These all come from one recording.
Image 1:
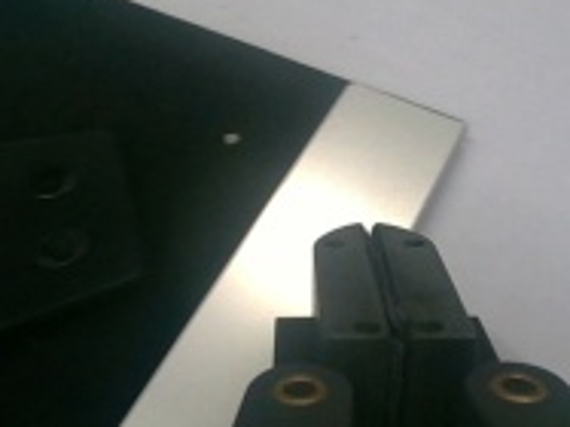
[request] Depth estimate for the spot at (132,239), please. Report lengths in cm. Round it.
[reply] 13
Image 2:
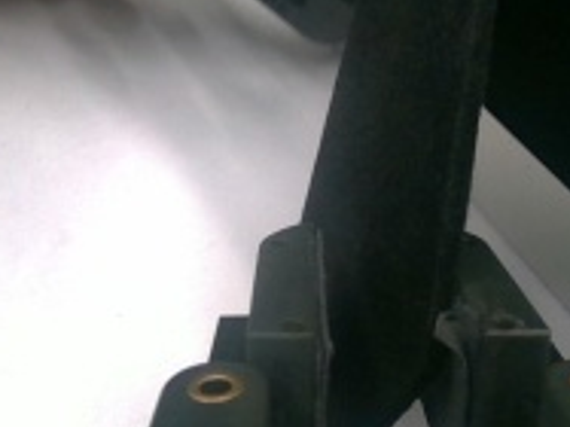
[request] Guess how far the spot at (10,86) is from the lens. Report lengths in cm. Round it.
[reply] 23
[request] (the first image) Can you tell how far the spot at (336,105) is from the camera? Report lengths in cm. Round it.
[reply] 16
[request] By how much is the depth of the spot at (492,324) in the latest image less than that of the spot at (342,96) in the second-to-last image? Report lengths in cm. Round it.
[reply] 9
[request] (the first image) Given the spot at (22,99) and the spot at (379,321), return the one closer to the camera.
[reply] spot at (379,321)
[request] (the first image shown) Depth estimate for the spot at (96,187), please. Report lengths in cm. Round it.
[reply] 14
